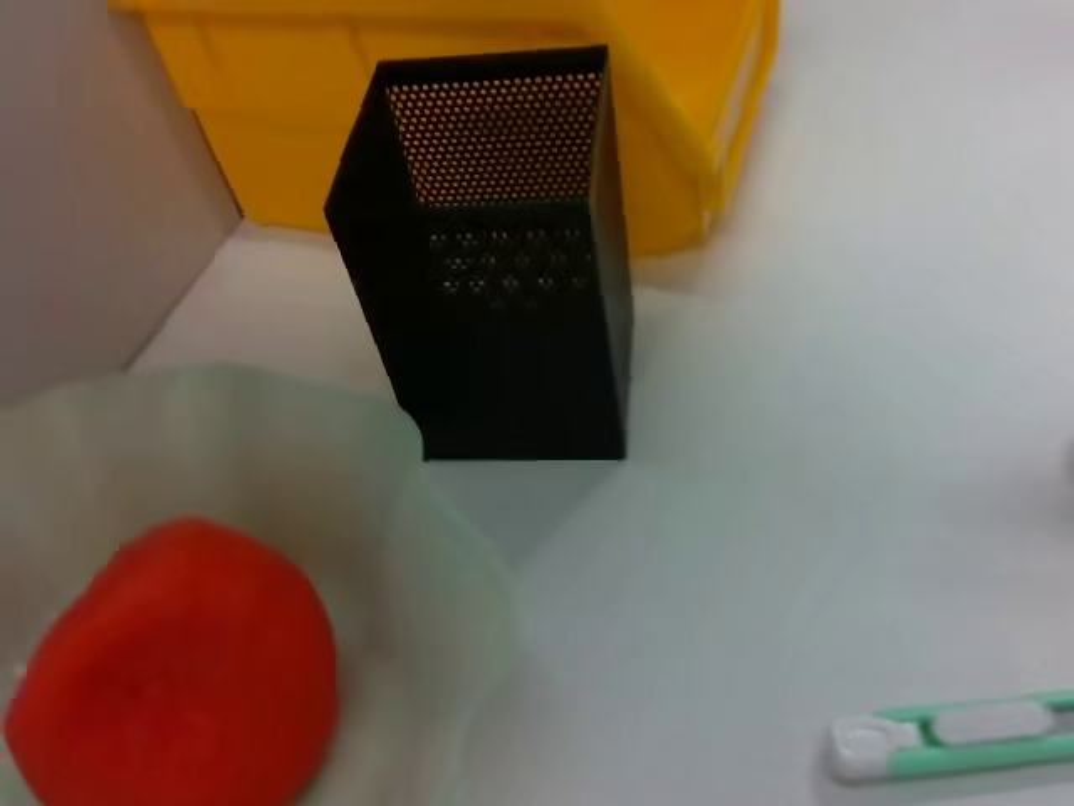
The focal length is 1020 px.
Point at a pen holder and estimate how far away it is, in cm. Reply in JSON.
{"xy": [505, 271], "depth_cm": 27.9}
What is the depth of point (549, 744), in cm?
27.9
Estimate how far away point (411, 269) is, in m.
0.281
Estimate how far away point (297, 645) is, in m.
0.259
